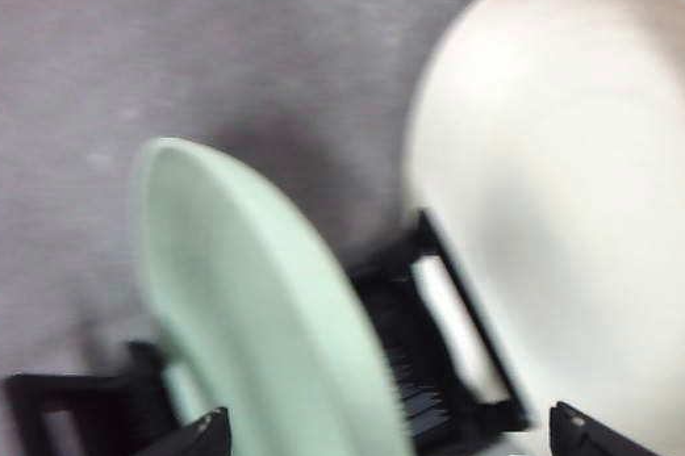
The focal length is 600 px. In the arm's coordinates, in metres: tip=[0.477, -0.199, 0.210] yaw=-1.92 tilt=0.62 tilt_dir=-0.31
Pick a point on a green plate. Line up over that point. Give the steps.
Green plate: at (268, 339)
Where the gripper would land: (392, 429)
Gap right in the picture ≈ -0.049 m
Gap up in the picture ≈ 0.038 m
Picture right, in the arm's axes = (cos(yaw), sin(yaw)) = (cos(-1.92), sin(-1.92)) = (-0.342, -0.940)
Picture up, in the arm's axes = (-sin(yaw), cos(yaw)) = (0.940, -0.342)
Move = gap right * picture right + gap up * picture up = -0.049 * (-0.342, -0.940) + 0.038 * (0.940, -0.342) = (0.052, 0.033) m
Goal = tip + move = (0.477, -0.199) + (0.052, 0.033) = (0.529, -0.166) m
Distance to move = sqrt(0.052^2 + 0.033^2) = 0.062 m
Lined up before moving (within 0.02 m)? 0.062 >= 0.02, so no
